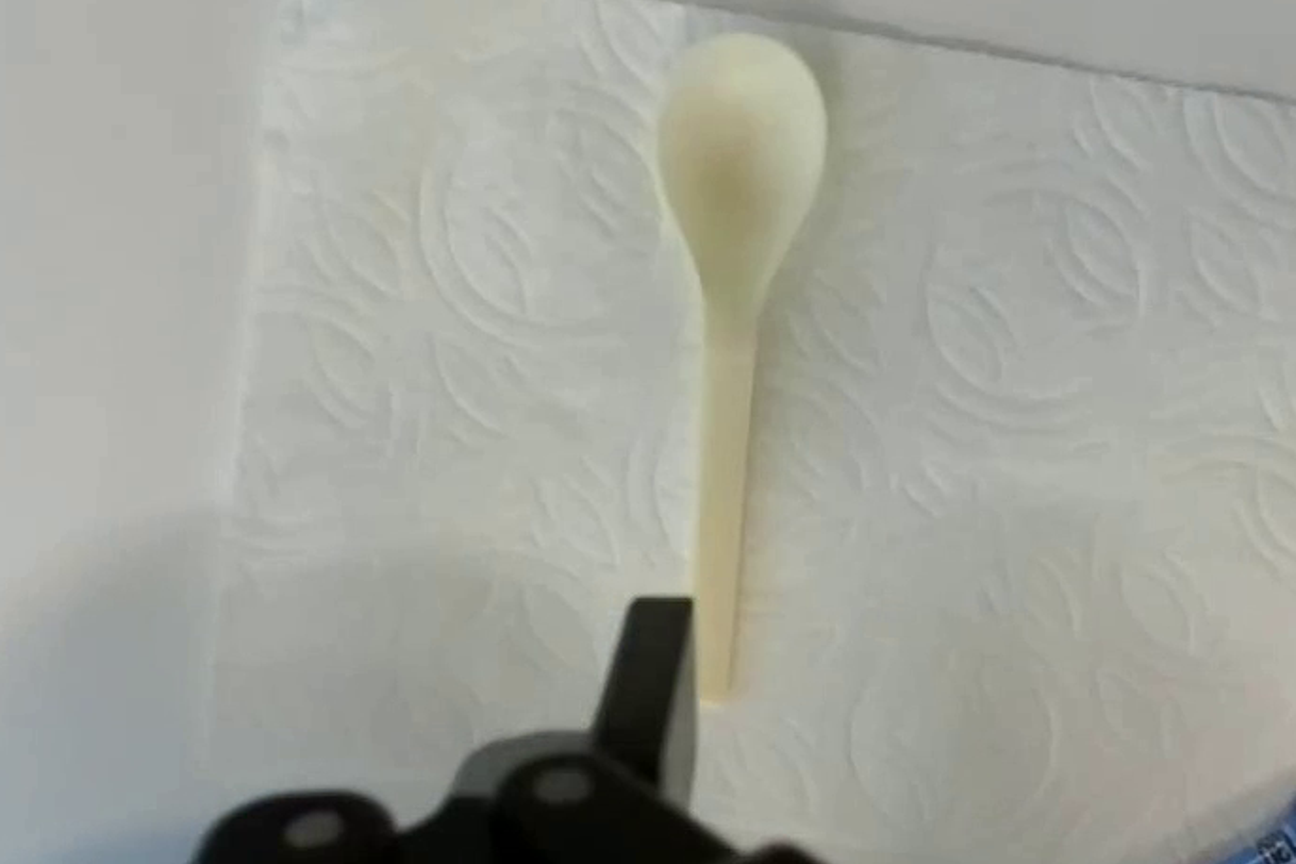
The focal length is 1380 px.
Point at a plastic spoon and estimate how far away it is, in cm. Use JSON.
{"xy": [729, 351], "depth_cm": 29.8}
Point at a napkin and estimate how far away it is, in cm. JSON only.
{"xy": [1151, 372], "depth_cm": 30.1}
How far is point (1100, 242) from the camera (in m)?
0.296
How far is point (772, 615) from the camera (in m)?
0.312
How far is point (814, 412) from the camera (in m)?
0.303
